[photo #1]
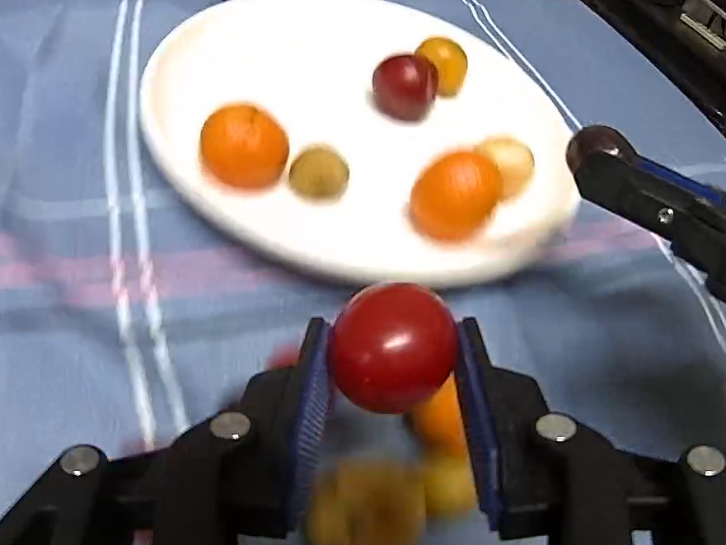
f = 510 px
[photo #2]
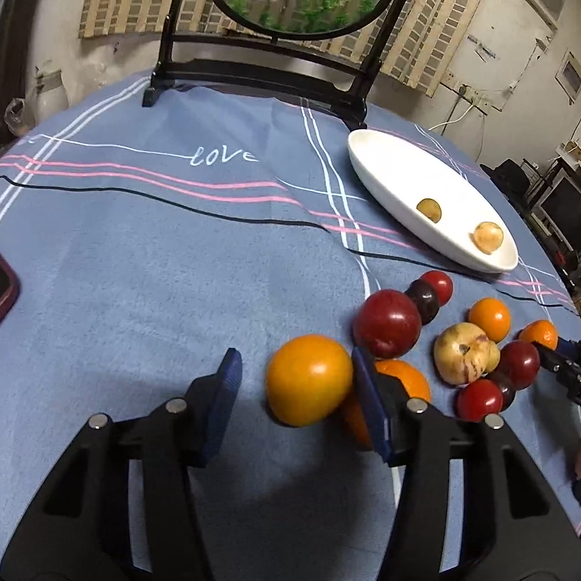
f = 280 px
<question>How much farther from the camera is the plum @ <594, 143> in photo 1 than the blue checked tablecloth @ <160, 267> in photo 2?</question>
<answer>3.4 centimeters</answer>
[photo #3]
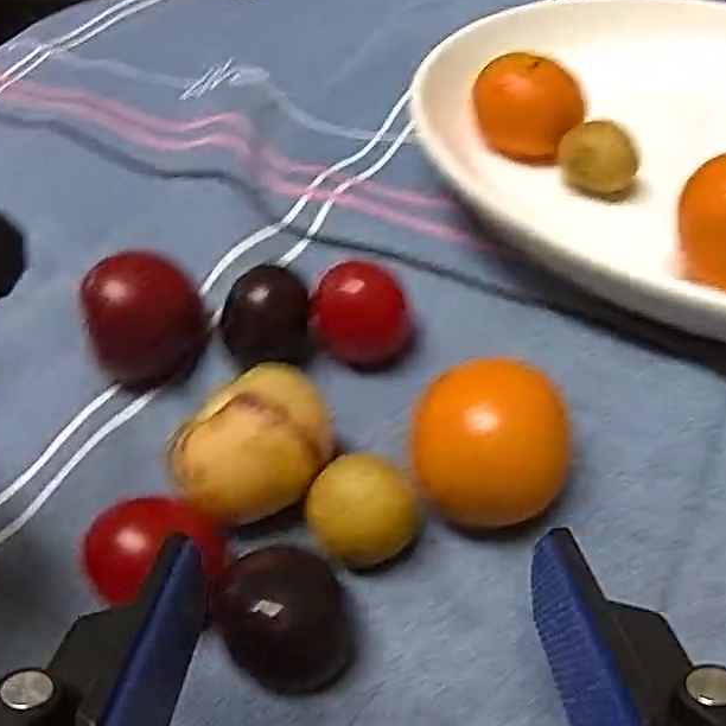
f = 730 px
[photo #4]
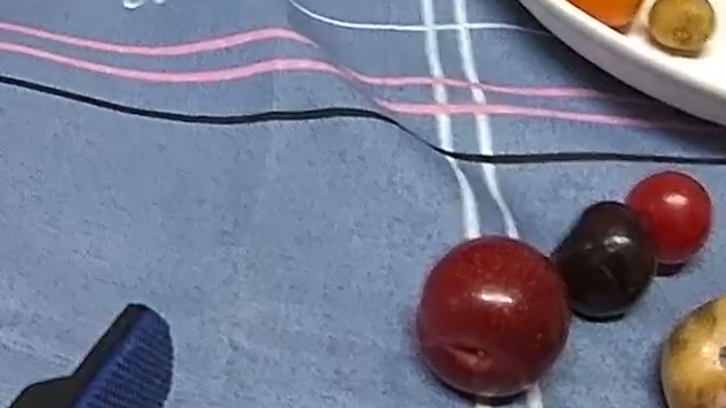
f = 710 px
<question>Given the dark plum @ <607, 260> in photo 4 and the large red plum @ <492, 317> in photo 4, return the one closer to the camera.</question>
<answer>the large red plum</answer>
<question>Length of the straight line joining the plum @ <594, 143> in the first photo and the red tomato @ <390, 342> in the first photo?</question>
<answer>11.8 centimeters</answer>
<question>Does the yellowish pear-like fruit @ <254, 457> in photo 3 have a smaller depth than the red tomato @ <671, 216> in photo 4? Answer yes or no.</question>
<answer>yes</answer>
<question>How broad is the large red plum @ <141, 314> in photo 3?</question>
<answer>3.6 centimeters</answer>
